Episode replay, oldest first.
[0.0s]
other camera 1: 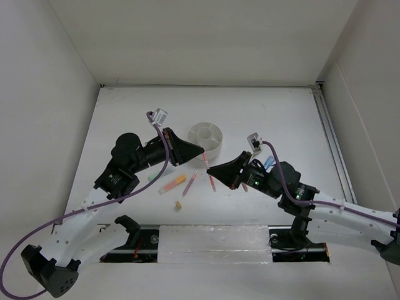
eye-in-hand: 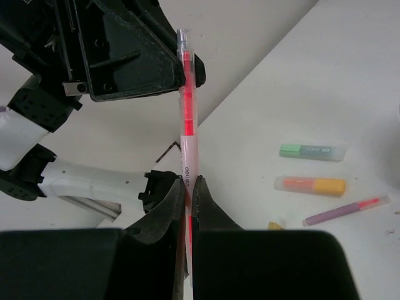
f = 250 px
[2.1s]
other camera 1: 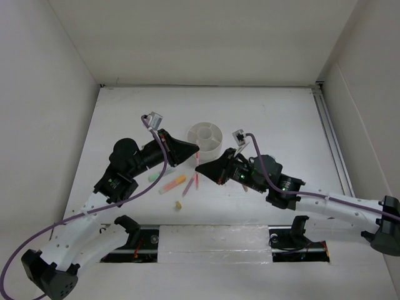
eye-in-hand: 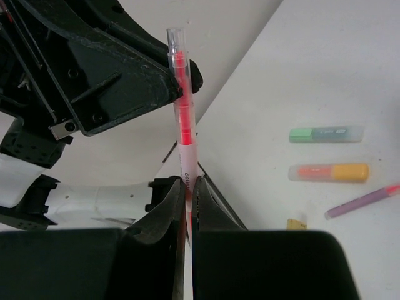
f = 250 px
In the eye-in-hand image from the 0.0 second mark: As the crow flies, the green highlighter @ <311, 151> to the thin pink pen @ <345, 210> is 12.0 cm.
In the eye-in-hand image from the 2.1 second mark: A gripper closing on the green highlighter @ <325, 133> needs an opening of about 2.5 cm.
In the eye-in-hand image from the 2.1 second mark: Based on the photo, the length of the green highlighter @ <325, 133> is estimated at 11.2 cm.
